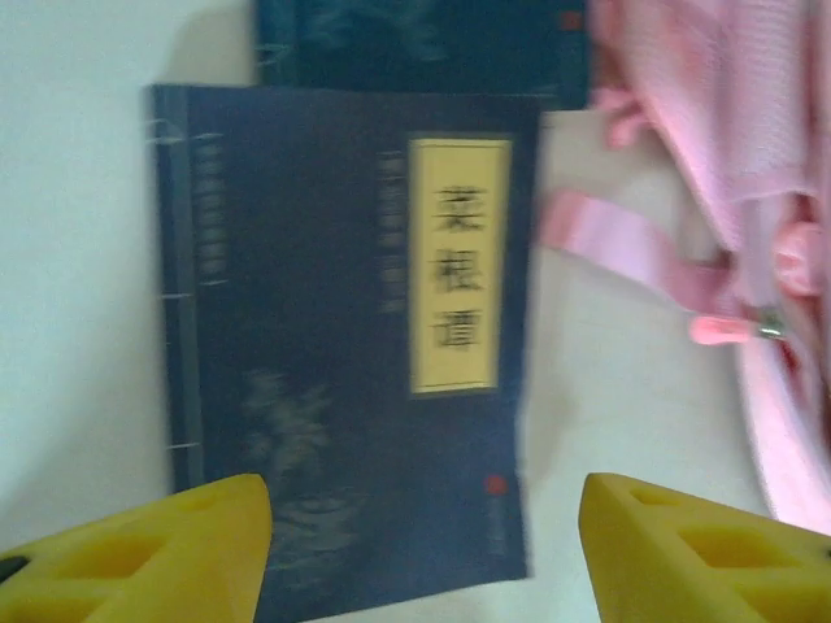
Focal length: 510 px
The lateral offset of the dark blue book at (339, 339) from the gripper fingertips is 2.9 cm to the left.
Only counting the approach direction, the dark blue book at (339, 339) is forward of the fingertip plane by 8.9 cm.
